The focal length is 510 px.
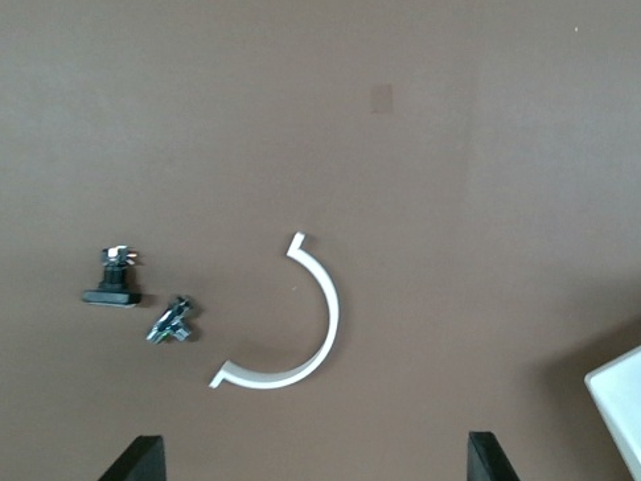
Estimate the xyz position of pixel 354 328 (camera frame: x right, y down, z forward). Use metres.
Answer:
(0.038, 0.097, 0.564)

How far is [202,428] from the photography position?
1.929 feet

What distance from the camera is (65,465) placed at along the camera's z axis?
604mm

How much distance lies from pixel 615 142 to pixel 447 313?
0.255 m

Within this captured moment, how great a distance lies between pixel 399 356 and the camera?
0.564 m

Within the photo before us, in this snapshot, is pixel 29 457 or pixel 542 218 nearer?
pixel 542 218

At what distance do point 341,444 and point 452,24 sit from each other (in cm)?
47.3

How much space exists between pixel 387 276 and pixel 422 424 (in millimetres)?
176

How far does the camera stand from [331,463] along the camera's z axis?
58.2cm

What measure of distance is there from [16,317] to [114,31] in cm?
33.2

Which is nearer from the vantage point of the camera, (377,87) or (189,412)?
(377,87)

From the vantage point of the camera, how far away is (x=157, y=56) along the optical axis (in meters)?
0.548

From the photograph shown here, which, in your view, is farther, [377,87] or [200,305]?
[200,305]

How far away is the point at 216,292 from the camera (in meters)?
0.570

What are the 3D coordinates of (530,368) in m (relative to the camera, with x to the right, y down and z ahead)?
(0.236, 0.143, 0.556)

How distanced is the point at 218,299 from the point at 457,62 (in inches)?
14.14

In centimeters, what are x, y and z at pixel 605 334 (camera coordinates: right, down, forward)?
(31.8, 10.5, 54.7)

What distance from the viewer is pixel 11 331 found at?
591 mm

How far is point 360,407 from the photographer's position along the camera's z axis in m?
0.573

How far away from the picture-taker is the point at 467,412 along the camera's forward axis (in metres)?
0.566

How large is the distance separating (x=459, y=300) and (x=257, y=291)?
222 millimetres
